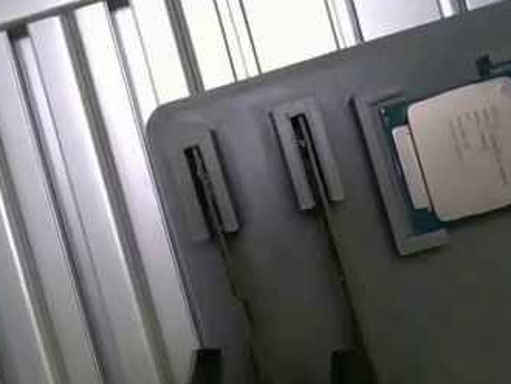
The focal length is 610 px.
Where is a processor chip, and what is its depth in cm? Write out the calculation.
Position in the image: (471, 137)
Opposite edges: (459, 89), (495, 208)
Size in the image = sqrt((495 - 459)^2 + (208 - 89)^2) = 124 px
True size ≈ 4.1 cm
Distance from the camera = focal length * true size / size in the image = 610 * 4.1 / 124 = 20.2 cm
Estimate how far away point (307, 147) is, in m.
0.195
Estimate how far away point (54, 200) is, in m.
0.237
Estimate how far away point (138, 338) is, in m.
0.235
